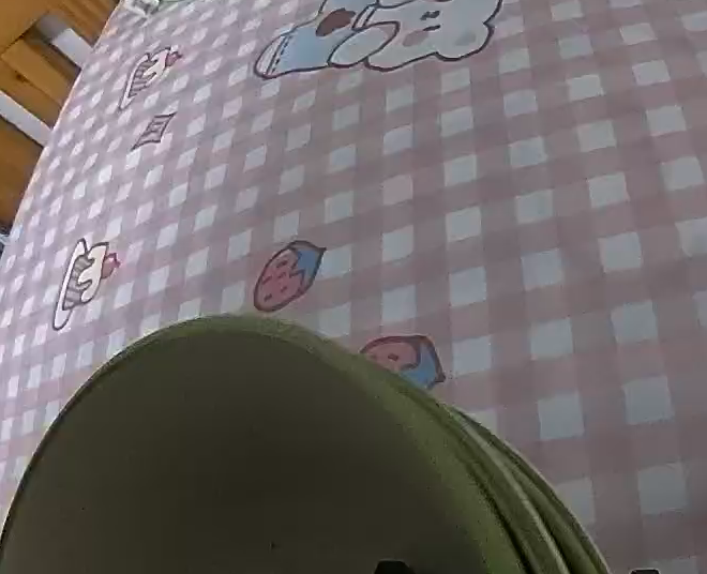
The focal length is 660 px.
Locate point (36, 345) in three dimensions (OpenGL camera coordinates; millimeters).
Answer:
(-176, -23, -335)

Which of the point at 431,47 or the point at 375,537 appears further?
the point at 431,47

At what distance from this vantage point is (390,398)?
82mm

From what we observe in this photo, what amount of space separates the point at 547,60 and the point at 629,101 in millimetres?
41

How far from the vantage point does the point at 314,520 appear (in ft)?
0.41

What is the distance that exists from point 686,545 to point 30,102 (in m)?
0.86

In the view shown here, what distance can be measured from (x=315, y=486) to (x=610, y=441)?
8.3 cm

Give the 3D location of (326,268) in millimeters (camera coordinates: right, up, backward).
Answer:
(-10, 7, -240)

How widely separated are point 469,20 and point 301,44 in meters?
0.10

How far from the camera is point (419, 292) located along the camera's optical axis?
0.21 meters

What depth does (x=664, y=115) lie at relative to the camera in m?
0.20

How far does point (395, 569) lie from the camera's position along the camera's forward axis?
10.3 cm

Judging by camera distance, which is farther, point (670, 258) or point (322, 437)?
point (670, 258)

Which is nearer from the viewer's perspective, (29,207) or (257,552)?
(257,552)

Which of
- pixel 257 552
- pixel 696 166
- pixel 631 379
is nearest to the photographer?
pixel 257 552

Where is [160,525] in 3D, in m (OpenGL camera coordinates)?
(-0.043, -0.047, -0.129)

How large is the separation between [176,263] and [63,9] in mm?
500

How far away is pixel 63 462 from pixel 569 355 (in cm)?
13.2

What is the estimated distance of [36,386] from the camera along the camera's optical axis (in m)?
0.32

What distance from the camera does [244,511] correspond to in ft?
0.42

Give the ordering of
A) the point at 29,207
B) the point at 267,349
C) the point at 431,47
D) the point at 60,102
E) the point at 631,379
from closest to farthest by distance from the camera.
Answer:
the point at 267,349, the point at 631,379, the point at 431,47, the point at 29,207, the point at 60,102

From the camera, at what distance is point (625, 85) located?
0.21 metres

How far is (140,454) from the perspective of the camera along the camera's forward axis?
0.399 ft
